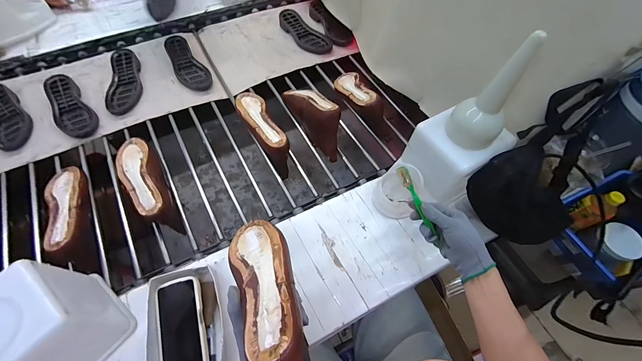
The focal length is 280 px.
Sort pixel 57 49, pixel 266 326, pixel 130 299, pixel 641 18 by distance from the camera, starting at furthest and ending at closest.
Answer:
pixel 57 49
pixel 130 299
pixel 641 18
pixel 266 326

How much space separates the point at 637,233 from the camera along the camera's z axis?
0.706 meters

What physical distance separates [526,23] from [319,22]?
28.74 inches

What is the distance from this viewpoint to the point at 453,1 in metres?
0.547

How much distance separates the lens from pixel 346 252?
57.3cm

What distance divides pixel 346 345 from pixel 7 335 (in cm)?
59.4

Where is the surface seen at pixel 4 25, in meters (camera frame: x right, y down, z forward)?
(-0.972, -0.475, 0.861)

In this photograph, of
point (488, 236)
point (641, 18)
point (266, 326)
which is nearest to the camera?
point (266, 326)

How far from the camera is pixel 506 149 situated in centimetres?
51.2

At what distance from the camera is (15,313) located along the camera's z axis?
1.192 feet

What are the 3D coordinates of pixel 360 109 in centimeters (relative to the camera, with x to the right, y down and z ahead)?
(10.1, -18.2, 72.1)

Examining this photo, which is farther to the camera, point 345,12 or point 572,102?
point 345,12

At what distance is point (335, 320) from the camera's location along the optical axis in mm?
512

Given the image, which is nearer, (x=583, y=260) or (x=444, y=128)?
(x=444, y=128)

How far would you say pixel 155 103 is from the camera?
0.800 metres

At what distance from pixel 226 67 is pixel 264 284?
2.595ft

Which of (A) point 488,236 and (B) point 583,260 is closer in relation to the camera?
(A) point 488,236

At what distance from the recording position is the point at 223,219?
813mm

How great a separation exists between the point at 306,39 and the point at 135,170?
668mm

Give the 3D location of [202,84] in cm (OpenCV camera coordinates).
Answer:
(-36.1, -29.5, 85.7)

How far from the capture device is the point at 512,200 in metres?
0.503

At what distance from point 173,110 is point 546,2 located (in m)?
0.843

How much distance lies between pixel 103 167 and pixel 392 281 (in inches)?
29.19
